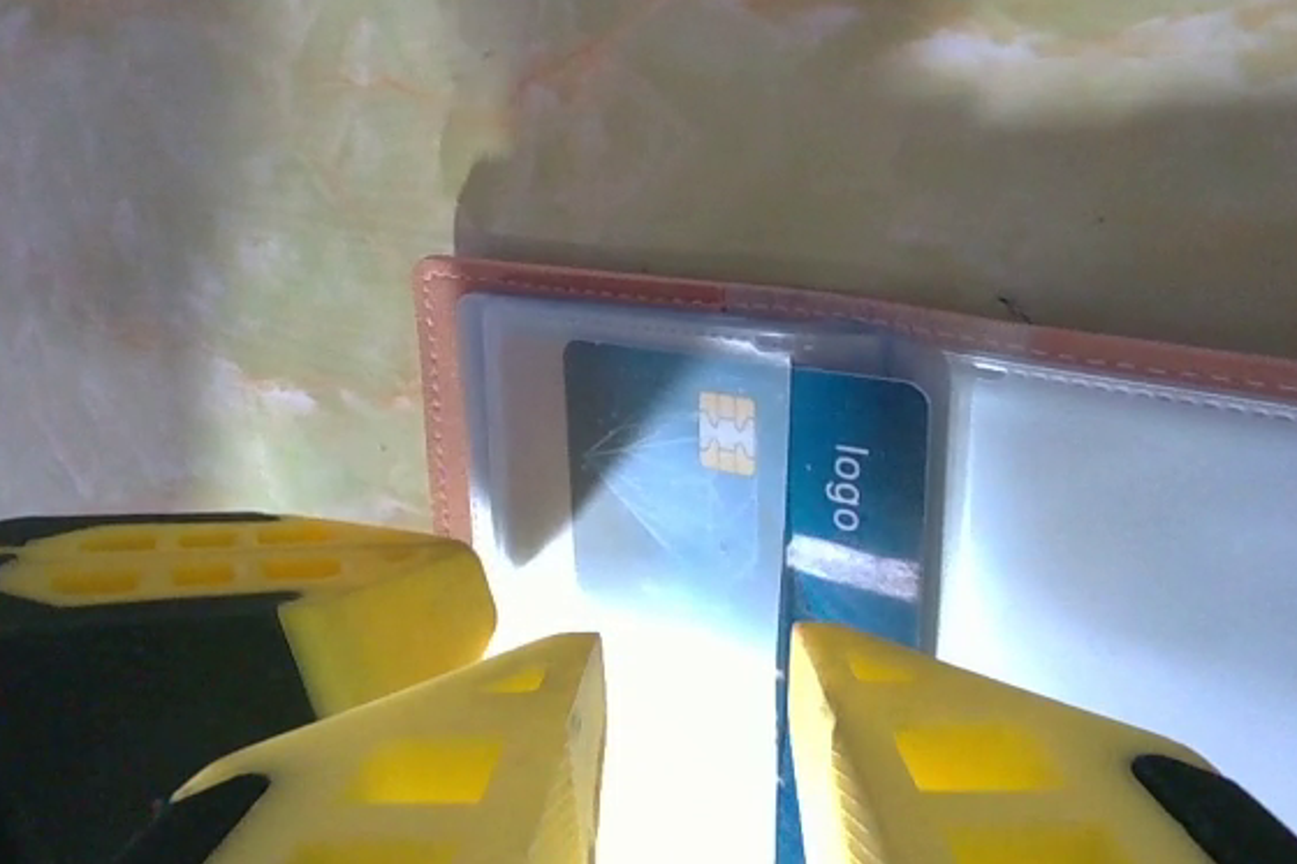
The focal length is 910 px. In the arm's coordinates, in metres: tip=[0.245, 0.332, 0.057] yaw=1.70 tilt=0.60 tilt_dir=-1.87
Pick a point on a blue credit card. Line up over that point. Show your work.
Blue credit card: pixel (670, 457)
Spot straight below the gripper: (812, 562)
Error right in the image ≈ -0.021 m
Error up in the image ≈ 0.011 m
Image right, in the arm's axes = (cos(yaw), sin(yaw)) = (cos(1.70), sin(1.70)) = (-0.129, 0.992)
Image up, in the arm's axes = (-sin(yaw), cos(yaw)) = (-0.992, -0.129)
Move = error right · image right + error up · image up = -0.021 · (-0.129, 0.992) + 0.011 · (-0.992, -0.129) = (-0.008, -0.022) m
Goal = tip + move = (0.245, 0.332) + (-0.008, -0.022) = (0.237, 0.310) m
Length of the move = √((-0.008)² + (-0.022)²) = 0.023 m
Already lined up (within 0.02 m)? 0.023 ≥ 0.02, so no
